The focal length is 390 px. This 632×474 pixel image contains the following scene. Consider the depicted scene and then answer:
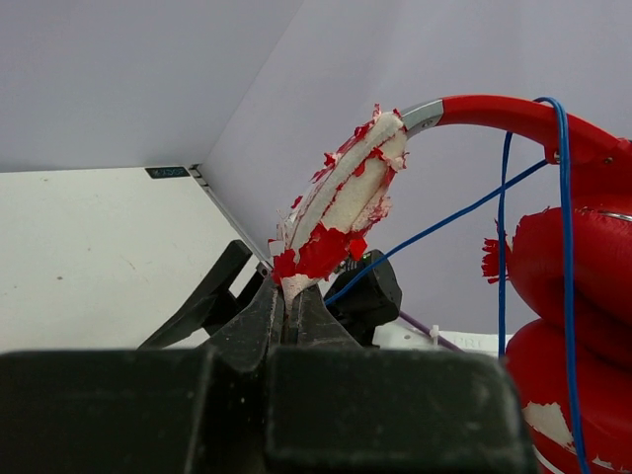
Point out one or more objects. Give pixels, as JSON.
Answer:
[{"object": "thin blue cable", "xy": [433, 229]}]

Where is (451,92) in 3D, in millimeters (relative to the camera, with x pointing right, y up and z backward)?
(250, 259, -673)

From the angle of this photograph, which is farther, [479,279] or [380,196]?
[479,279]

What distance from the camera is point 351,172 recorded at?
122 mm

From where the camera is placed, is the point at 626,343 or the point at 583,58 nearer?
the point at 626,343

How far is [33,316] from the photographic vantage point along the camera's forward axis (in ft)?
1.67

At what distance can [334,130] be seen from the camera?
2.615 feet

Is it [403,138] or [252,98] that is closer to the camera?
[403,138]

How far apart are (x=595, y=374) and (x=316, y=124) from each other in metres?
0.74

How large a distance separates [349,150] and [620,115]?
2.117 ft

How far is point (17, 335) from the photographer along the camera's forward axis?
1.584 feet

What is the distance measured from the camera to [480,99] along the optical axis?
13.1 cm

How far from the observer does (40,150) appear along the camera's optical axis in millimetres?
643

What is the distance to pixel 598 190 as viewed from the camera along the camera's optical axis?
14.1cm

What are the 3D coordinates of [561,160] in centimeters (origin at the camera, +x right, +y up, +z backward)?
(9.4, 3.0, -14.2)

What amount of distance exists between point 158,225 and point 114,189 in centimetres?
11.0

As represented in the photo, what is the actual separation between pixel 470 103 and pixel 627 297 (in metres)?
0.08

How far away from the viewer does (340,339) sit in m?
0.09
